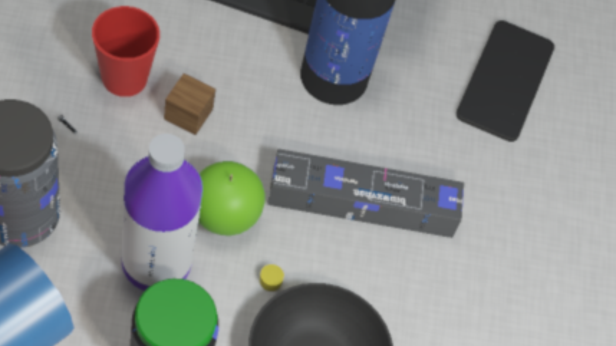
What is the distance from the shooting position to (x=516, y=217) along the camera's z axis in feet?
4.38

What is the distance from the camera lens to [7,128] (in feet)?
3.70

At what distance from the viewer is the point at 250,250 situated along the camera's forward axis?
4.160 ft

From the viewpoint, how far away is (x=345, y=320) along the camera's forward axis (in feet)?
4.03

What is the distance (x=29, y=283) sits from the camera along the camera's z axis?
2.465 ft

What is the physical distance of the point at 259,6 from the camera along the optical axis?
1413 millimetres

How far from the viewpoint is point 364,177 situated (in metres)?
1.28

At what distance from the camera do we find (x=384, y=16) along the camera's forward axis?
1.26 meters

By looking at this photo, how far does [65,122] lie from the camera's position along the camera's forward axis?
1.31 m
